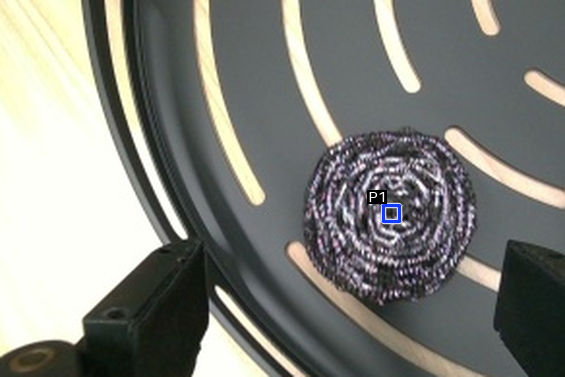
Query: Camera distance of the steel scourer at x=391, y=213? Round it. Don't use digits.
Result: thirteen centimetres
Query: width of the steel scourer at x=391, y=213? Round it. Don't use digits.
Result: six centimetres
